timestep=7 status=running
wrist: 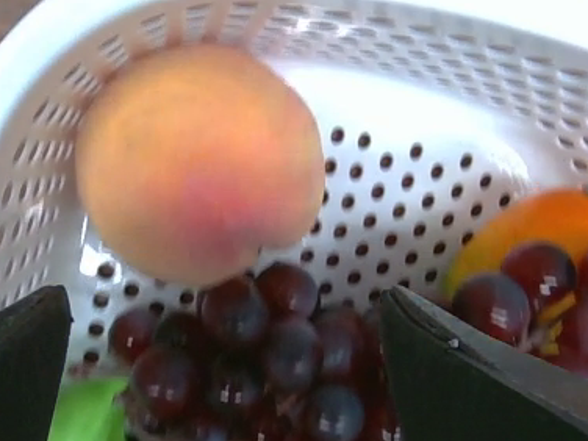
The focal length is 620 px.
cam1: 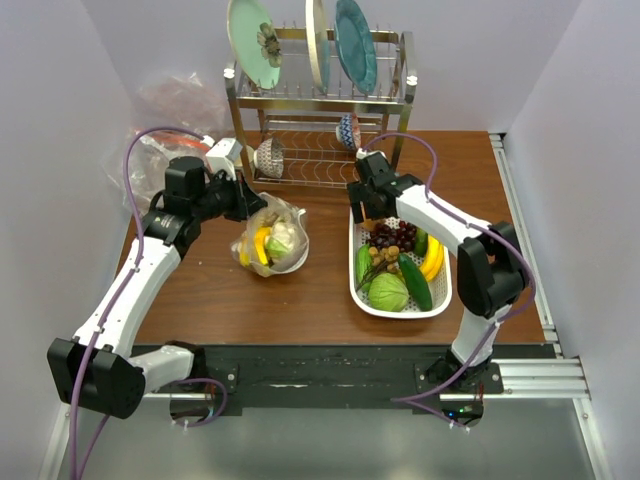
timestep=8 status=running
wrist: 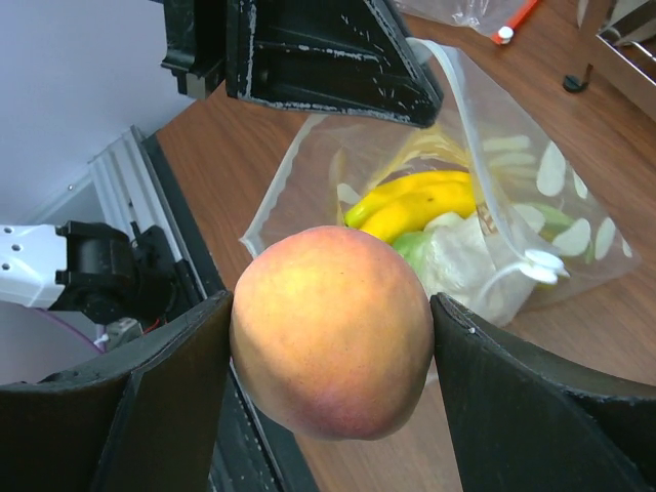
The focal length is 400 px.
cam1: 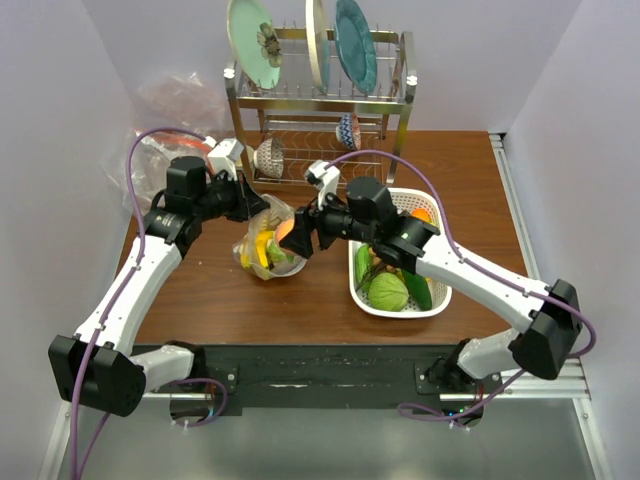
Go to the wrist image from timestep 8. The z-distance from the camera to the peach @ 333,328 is 11.1 centimetres.
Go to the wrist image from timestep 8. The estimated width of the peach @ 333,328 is 6.4 centimetres.
